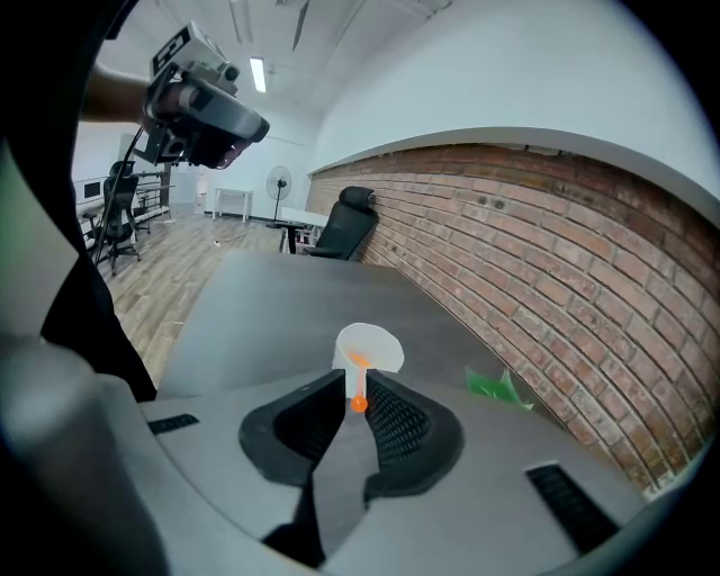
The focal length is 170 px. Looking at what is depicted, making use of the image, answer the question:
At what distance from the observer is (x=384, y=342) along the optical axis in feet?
0.875

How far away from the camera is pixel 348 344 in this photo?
0.265 m

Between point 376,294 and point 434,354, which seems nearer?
point 434,354

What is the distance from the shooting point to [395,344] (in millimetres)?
254

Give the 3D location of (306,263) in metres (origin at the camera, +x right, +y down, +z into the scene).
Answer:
(-0.206, -0.096, 0.628)

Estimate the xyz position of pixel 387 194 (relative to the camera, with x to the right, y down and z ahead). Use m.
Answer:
(0.169, -0.595, 0.979)

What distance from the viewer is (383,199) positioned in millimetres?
1017

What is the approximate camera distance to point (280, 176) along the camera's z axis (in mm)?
2839

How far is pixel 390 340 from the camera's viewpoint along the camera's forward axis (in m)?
0.262

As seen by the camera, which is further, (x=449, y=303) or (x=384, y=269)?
(x=384, y=269)

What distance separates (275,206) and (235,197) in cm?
86.4

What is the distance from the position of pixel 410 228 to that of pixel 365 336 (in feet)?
2.322

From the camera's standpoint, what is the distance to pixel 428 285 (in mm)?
717

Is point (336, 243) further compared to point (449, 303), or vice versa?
point (336, 243)

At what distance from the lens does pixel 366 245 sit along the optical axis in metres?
1.174

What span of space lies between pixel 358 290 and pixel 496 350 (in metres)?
0.501

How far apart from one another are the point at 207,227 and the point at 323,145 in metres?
2.431

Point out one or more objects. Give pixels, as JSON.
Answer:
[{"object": "star stick", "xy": [360, 388]}]
